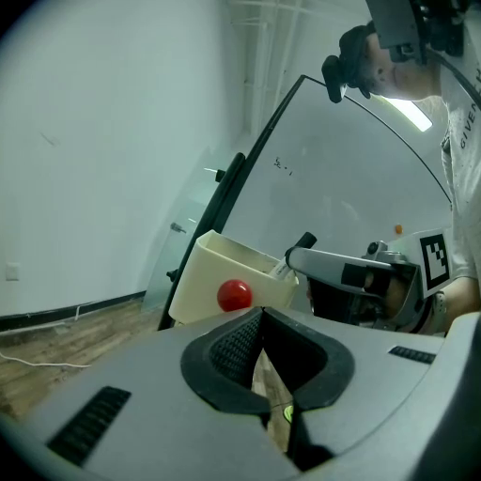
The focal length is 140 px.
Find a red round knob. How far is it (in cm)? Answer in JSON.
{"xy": [234, 295], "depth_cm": 12.3}
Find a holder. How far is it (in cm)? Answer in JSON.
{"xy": [212, 271], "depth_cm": 13.9}
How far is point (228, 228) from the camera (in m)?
0.25
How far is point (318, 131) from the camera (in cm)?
33.8
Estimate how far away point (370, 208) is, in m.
0.33
